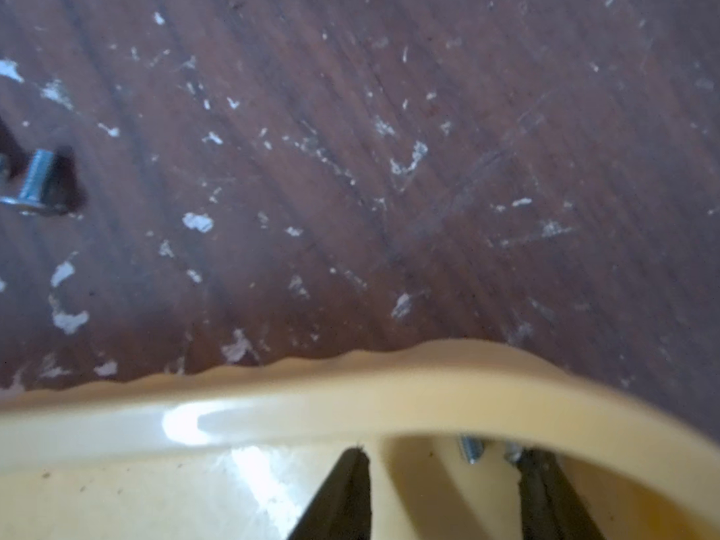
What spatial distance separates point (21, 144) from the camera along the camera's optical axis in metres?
0.13

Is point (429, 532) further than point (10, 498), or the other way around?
point (10, 498)

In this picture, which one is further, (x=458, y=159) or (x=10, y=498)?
(x=10, y=498)

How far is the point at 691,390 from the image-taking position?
9.2 cm

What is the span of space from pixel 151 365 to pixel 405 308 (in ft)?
0.22

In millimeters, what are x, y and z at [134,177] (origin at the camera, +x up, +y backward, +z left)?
(23, -124, 56)

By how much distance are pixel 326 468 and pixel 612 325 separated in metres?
0.07

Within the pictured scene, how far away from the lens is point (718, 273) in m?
0.09

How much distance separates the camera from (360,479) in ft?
0.31

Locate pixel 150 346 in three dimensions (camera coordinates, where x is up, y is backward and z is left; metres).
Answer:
(-0.017, -0.126, 0.051)

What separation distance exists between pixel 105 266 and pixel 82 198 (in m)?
0.02

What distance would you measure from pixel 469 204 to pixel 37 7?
0.406ft

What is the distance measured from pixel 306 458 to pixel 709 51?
5.15 inches

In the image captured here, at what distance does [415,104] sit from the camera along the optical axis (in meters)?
0.10

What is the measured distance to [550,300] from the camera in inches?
3.90

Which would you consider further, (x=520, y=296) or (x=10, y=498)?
(x=10, y=498)

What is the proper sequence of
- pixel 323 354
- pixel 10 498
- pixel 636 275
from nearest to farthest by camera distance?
pixel 636 275 < pixel 323 354 < pixel 10 498

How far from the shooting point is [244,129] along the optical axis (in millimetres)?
116

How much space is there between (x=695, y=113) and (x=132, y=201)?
0.458ft

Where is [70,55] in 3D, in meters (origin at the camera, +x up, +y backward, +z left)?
(0.053, -0.127, 0.074)

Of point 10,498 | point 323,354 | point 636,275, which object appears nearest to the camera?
point 636,275

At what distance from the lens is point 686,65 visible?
0.09 meters

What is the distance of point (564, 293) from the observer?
0.10 m
